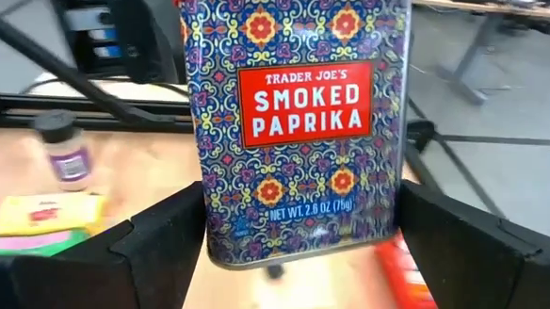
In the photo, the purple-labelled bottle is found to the left of the gripper.
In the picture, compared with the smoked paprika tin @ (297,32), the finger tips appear lower.
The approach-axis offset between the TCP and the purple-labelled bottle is 15.3 cm.
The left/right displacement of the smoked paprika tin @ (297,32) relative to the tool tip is 0.3 cm to the left.
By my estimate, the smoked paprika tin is 8.0 cm from the camera.
